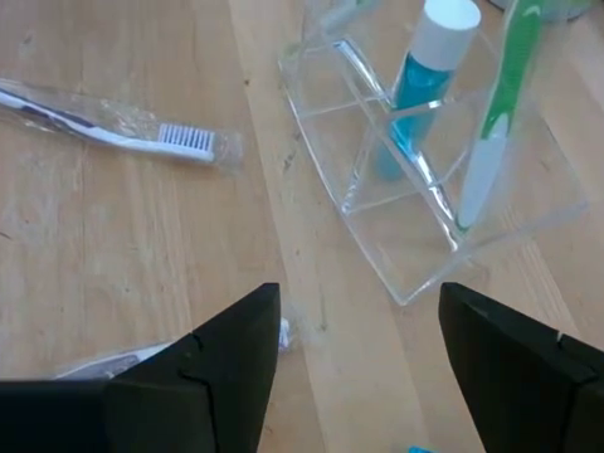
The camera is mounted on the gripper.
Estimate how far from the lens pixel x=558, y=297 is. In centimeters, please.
20.6 cm
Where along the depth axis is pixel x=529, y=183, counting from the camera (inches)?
9.3 in
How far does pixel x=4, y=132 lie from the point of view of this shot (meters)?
0.224 m
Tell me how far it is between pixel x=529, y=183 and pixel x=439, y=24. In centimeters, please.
13.2 cm
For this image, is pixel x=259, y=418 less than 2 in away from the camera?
No
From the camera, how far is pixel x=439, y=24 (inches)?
5.7 in
